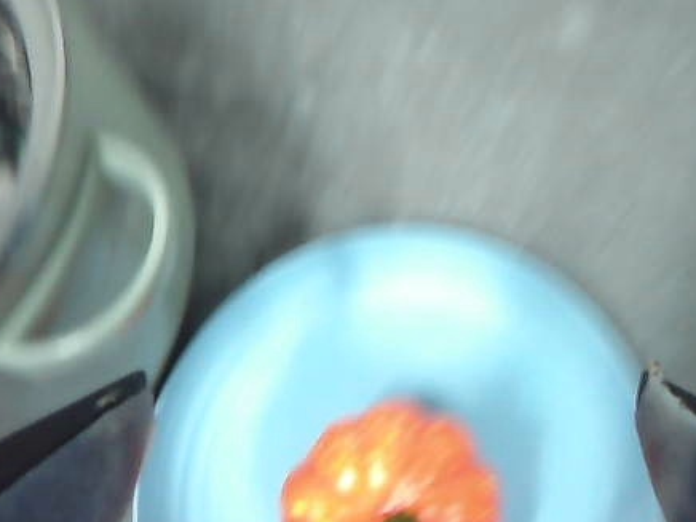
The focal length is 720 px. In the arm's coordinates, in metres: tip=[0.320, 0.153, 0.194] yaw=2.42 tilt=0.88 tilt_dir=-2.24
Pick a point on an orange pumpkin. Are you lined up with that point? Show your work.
Orange pumpkin: at (391, 494)
Going straight down, the gripper lands at: (413, 502)
Offset right in the picture: about -0.007 m
Offset up in the picture: about 0.002 m
Picture right, in the arm's axes = (cos(yaw), sin(yaw)) = (cos(2.42), sin(2.42)) = (-0.751, 0.661)
Picture up, in the arm's axes = (-sin(yaw), cos(yaw)) = (-0.661, -0.751)
Move = offset right * picture right + offset up * picture up = -0.007 * (-0.751, 0.661) + 0.002 * (-0.661, -0.751) = (0.004, -0.006) m
New position = tip + move = (0.320, 0.153) + (0.004, -0.006) = (0.324, 0.147) m
Distance to move = sqrt(0.004^2 + (-0.006)^2) = 0.007 m
Lined up (within 0.02 m)? 0.007 < 0.02, so yes
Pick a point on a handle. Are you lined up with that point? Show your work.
Handle: at (19, 356)
Going straight down, the gripper lands at: (413, 502)
Offset right in the picture: about -0.110 m
Offset up in the picture: about 0.030 m
Picture right, in the arm's axes = (cos(yaw), sin(yaw)) = (cos(2.42), sin(2.42)) = (-0.751, 0.661)
Picture up, in the arm's axes = (-sin(yaw), cos(yaw)) = (-0.661, -0.751)
Move = offset right * picture right + offset up * picture up = -0.110 * (-0.751, 0.661) + 0.030 * (-0.661, -0.751) = (0.063, -0.095) m
New position = tip + move = (0.320, 0.153) + (0.063, -0.095) = (0.383, 0.058) m
Distance to move = sqrt(0.063^2 + (-0.095)^2) = 0.114 m
Lined up (within 0.02 m)? 0.114 >= 0.02, so no
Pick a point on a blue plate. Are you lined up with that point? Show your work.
Blue plate: at (441, 316)
Going straight down, the gripper lands at: (413, 502)
Offset right in the picture: about 0.011 m
Offset up in the picture: about 0.086 m
Picture right, in the arm's axes = (cos(yaw), sin(yaw)) = (cos(2.42), sin(2.42)) = (-0.751, 0.661)
Picture up, in the arm's axes = (-sin(yaw), cos(yaw)) = (-0.661, -0.751)
Move = offset right * picture right + offset up * picture up = 0.011 * (-0.751, 0.661) + 0.086 * (-0.661, -0.751) = (-0.065, -0.057) m
New position = tip + move = (0.320, 0.153) + (-0.065, -0.057) = (0.255, 0.096) m
Distance to move = sqrt((-0.065)^2 + (-0.057)^2) = 0.086 m
Lined up (within 0.02 m)? 0.086 >= 0.02, so no
